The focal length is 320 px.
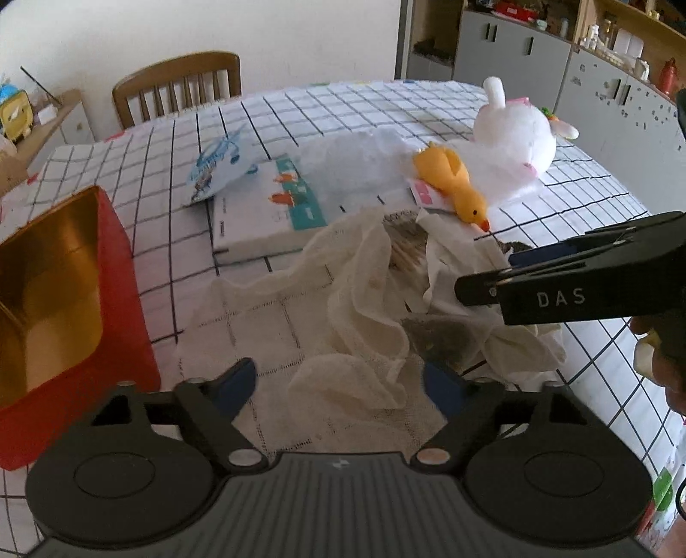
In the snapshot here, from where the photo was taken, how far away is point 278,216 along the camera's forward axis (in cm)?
23.3

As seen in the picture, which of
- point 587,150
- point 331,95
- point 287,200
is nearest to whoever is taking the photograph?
point 287,200

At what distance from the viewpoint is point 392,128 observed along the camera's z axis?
14.68 inches

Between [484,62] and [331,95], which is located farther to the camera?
[484,62]

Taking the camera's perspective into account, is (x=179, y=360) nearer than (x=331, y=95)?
Yes

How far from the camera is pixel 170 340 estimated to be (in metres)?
0.188

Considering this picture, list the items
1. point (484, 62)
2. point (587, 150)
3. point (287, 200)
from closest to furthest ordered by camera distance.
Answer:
1. point (287, 200)
2. point (587, 150)
3. point (484, 62)

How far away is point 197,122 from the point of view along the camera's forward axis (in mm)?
403

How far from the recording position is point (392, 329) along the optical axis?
17.2cm

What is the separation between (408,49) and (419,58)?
0.150 m

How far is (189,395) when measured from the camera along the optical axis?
8.2 cm

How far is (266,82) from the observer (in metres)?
1.012

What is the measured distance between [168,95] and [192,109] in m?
0.608

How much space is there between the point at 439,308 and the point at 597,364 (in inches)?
5.61

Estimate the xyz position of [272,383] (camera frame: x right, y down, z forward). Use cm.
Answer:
(-3.8, 5.5, 17.2)

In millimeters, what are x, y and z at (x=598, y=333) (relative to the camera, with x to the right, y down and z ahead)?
(209, 39, 195)

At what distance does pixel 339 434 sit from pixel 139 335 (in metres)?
0.134

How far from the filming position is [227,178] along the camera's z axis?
24.5 cm

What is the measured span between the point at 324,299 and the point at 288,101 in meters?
0.388

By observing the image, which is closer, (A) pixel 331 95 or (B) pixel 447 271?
(B) pixel 447 271

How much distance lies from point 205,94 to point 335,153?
0.869 meters

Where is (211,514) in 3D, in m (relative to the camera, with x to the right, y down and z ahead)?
(-0.022, 0.039, 0.042)

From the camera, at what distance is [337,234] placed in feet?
0.676
